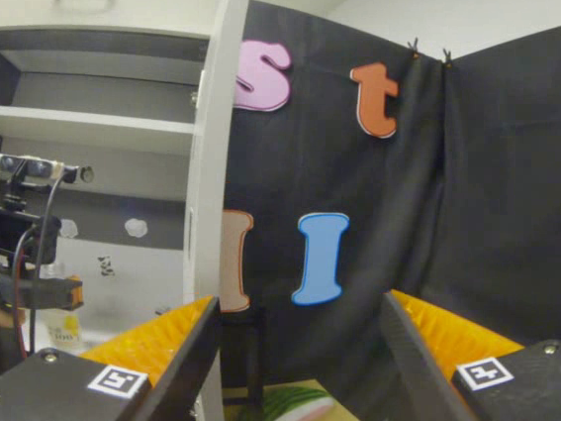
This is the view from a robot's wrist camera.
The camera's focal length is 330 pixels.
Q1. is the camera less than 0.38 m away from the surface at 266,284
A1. No.

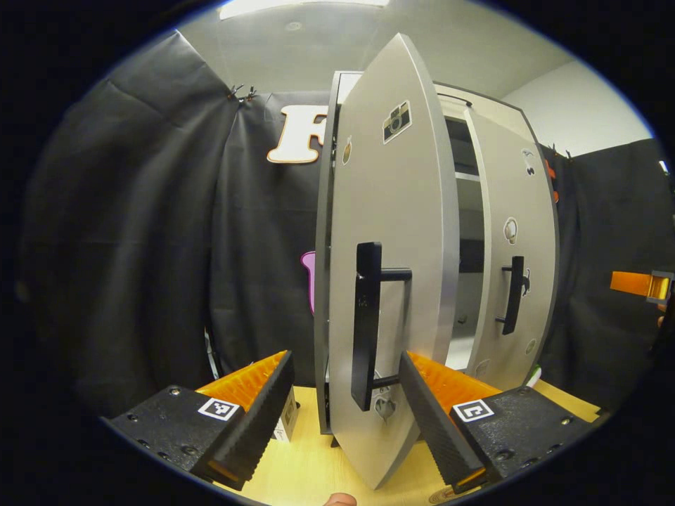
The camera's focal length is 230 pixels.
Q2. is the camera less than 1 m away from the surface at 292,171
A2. Yes.

